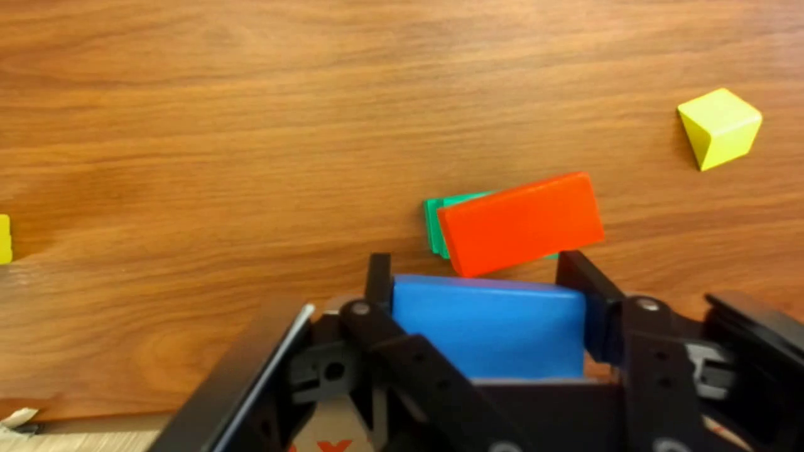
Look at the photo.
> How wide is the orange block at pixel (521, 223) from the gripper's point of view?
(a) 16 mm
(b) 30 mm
(b)
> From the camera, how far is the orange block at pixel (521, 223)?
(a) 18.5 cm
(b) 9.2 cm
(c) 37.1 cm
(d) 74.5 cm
(a)
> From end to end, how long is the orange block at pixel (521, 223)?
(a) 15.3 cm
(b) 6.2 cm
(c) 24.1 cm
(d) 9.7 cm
(b)
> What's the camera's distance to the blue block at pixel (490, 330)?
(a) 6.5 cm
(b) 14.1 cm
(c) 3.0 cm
(b)
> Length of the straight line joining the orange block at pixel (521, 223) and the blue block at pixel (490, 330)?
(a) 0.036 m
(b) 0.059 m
(b)
